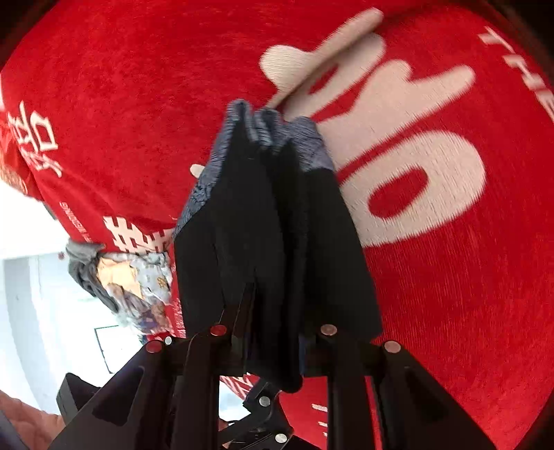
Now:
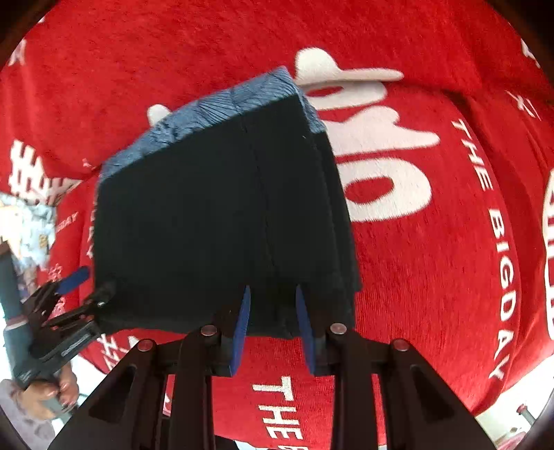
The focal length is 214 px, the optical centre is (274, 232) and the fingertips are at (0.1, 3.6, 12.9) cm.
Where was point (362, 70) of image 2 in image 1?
[333, 36]
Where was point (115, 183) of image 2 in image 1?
[180, 241]
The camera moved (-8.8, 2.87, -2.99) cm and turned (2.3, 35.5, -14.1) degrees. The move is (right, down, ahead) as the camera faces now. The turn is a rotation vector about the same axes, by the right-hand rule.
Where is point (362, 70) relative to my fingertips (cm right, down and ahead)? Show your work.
Match in image 1: (333, 36)
Lens distortion: significant, but it mostly cancels in the depth
With the camera's turn undone = (333, 36) rotated by (-2.3, -35.5, 14.1) degrees = (241, 61)
Shift in x = 241 - 362 = -121 px
Pixels from centre = 241 - 274 = -33 px
Depth = (focal length * move right - pixels from centre * move ahead) / shift = (214 * (-8.8) - (-33) * (-2.99)) / (-121) = (-1883.2 - 98.67) / (-121) = -1981.87 / (-121) = 16.4 cm
Right of the camera ~ 9.4 cm
Down from the camera ~ -17.2 cm
From the fingertips = (right, down, depth) - fingertips = (9.4, -17.2, 16.4) - (0.1, 3.6, 12.9) = (9.3, -20.8, 3.5) cm
Between the fingers? no
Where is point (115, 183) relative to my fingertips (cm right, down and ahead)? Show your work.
Match in image 1: (180, 241)
Lens distortion: too large to triangulate
Depth by eye ~ 18.1 cm
Right of the camera ~ -17.3 cm
Down from the camera ~ -5.3 cm
From the fingertips = (right, down, depth) - fingertips = (-17.3, -5.3, 18.1) - (0.1, 3.6, 12.9) = (-17.4, -8.9, 5.2) cm
Between the fingers? no
